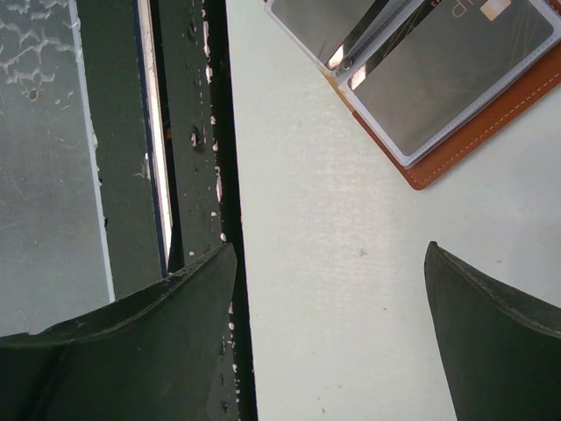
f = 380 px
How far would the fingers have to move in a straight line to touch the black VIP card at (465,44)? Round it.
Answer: 12 centimeters
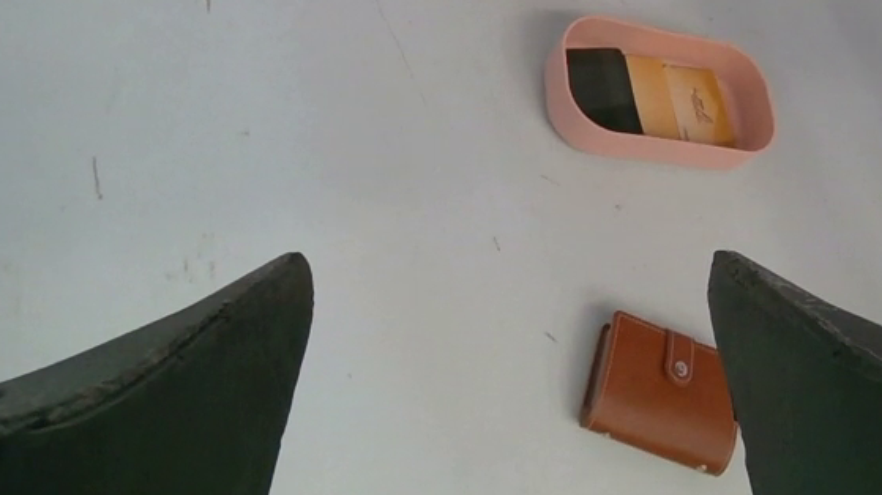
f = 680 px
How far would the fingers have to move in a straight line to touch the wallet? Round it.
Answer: 32 centimeters
